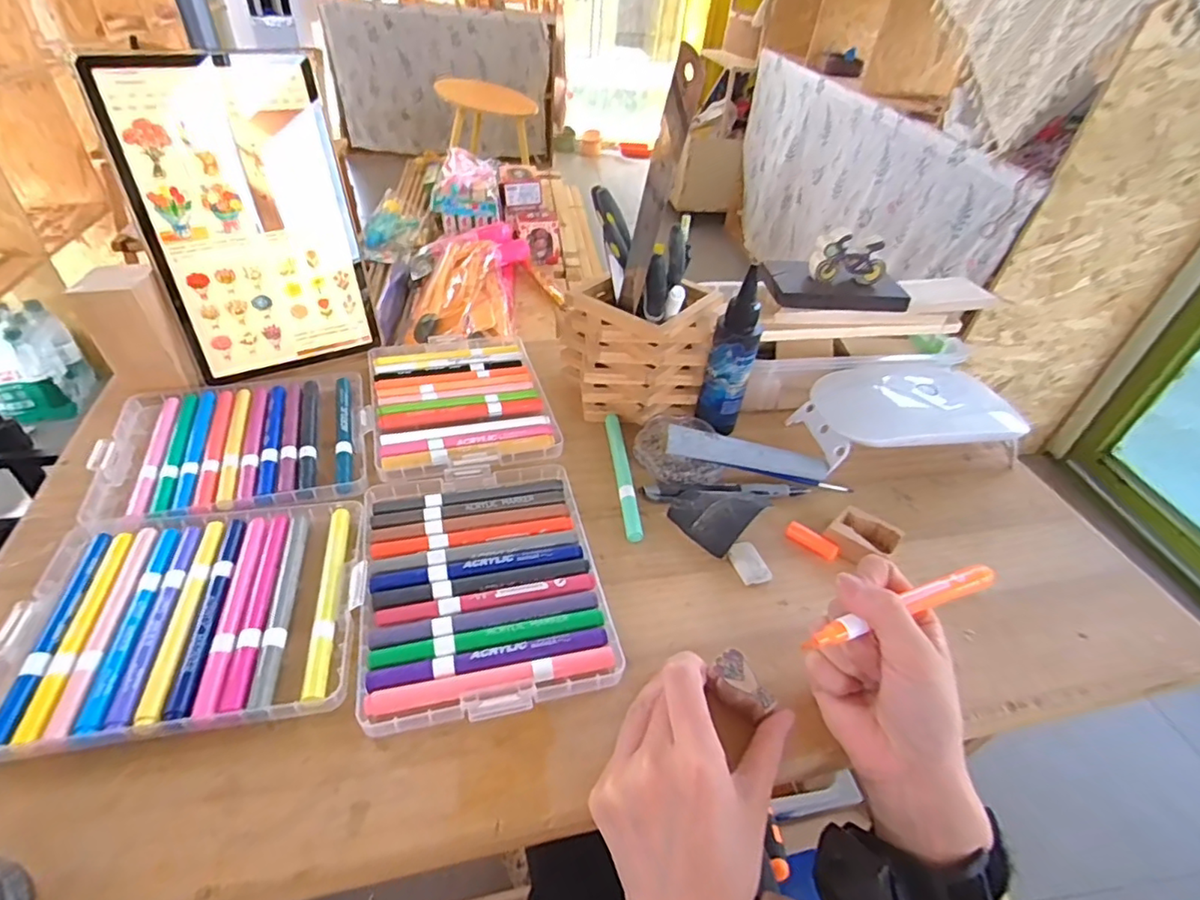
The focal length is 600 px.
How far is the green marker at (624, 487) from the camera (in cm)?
48.7
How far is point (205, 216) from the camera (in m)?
0.498
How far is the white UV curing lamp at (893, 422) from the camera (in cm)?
53.5
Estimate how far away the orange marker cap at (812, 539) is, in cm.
44.6
